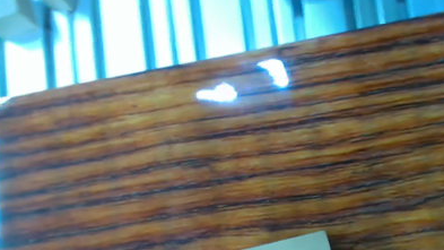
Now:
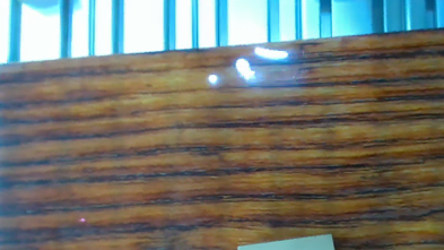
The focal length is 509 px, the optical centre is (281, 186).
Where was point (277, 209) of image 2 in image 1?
[273, 213]
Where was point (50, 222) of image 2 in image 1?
[52, 249]
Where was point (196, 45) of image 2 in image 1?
[176, 62]
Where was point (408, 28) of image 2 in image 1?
[381, 22]
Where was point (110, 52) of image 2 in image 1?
[94, 78]
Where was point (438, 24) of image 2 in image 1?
[411, 14]
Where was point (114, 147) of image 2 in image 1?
[107, 170]
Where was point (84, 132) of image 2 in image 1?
[77, 159]
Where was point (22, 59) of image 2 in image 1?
[10, 94]
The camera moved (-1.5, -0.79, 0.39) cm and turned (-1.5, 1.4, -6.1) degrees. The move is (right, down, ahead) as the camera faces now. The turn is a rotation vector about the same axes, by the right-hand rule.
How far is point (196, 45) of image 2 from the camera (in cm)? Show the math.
Match in image 1: (176, 62)
Lens distortion: small
With the camera's turn undone = (176, 62) rotated by (1.5, -1.4, 6.1) degrees = (177, 36)
Parallax in x = 177 - 196 = -19 px
Pixels from centre = 177 - 281 = -104 px
Depth = (focal length × move right - pixels from centre × move ahead) / parallax = (509 × (-1.5) - (-104) × 0.39) / (-19) = (-763.5 - (-40.56)) / (-19) = -722.94 / (-19) = 38.0 cm
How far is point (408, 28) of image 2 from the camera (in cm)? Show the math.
Match in image 1: (381, 22)
Lens distortion: small
With the camera's turn undone = (381, 22) rotated by (1.5, -1.4, 6.1) degrees = (387, 19)
Parallax in x = 387 - 408 = -21 px
Pixels from centre = 387 - 281 = 106 px
Depth = (focal length × move right - pixels from centre × move ahead) / parallax = (509 × (-1.5) - 106 × 0.39) / (-21) = (-763.5 - 41.34) / (-21) = -804.84 / (-21) = 38.3 cm
